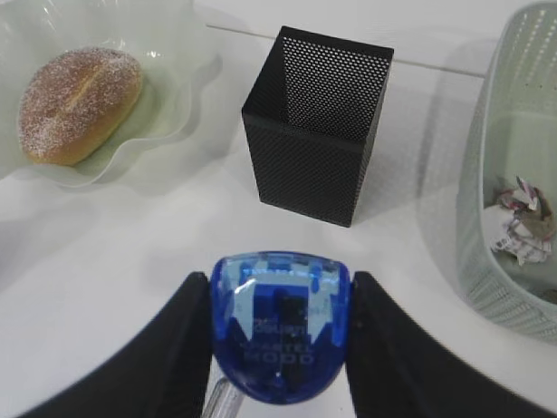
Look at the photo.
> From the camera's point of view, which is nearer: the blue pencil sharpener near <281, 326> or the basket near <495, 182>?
blue pencil sharpener
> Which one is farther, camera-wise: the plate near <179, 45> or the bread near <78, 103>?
plate
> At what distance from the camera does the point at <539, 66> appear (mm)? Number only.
325
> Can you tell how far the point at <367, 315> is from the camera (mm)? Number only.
94
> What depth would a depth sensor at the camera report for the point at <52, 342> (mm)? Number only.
308
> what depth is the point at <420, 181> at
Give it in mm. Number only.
339
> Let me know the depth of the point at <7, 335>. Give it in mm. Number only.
313
